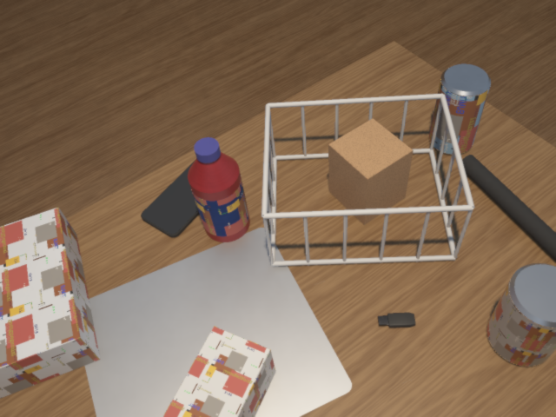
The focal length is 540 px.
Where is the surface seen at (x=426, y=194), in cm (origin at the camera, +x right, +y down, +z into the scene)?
(21.3, -2.1, 76.7)

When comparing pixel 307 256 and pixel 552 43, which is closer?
pixel 307 256

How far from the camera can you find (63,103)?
2.169 metres

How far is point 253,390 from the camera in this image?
1.832 feet

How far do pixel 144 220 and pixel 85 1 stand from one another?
2.253 metres

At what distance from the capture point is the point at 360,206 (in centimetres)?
72.2

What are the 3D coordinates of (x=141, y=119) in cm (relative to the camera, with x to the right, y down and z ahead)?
(-53.0, -34.5, 207.4)

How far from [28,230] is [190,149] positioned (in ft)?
4.180

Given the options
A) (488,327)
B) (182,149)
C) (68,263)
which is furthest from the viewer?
(182,149)

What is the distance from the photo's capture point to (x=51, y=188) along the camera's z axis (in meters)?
1.893

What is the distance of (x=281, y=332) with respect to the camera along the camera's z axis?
2.156 ft

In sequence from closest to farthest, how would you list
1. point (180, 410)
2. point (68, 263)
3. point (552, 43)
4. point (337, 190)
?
point (180, 410) → point (68, 263) → point (337, 190) → point (552, 43)

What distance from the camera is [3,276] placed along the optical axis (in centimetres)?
66.1

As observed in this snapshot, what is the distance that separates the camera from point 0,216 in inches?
72.22

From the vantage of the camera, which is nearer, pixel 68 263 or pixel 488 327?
pixel 488 327

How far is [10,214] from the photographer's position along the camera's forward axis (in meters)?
1.838

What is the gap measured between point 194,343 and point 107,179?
136.5 centimetres

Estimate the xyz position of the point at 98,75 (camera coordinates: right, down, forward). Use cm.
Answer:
(-75.8, -56.4, 226.4)

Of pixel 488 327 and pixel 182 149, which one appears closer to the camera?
pixel 488 327

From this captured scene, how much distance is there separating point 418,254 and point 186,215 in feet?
1.069

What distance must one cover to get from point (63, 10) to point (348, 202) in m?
2.364

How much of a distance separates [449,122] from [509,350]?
28.8 centimetres

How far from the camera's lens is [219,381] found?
557mm
